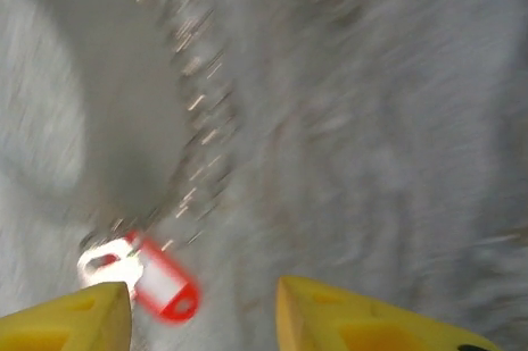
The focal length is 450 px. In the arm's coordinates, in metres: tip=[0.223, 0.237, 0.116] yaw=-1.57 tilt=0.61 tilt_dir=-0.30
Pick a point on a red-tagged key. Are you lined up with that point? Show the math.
Red-tagged key: pixel (158, 289)
Going straight down, the gripper lands at: (154, 245)
Offset right in the image ≈ 0.002 m
Offset up in the image ≈ -0.019 m
Image right, in the arm's axes = (cos(yaw), sin(yaw)) = (cos(-1.57), sin(-1.57)) = (0.001, -1.000)
Image up, in the arm's axes = (-sin(yaw), cos(yaw)) = (1.000, 0.001)
Move = offset right * image right + offset up * image up = 0.002 * (0.001, -1.000) + (-0.019) * (1.000, 0.001) = (-0.019, -0.002) m
Goal = tip + move = (0.223, 0.237) + (-0.019, -0.002) = (0.204, 0.235) m
Length of the move = sqrt((-0.019)^2 + (-0.002)^2) = 0.019 m
Lined up (within 0.02 m)? 0.019 < 0.02, so yes
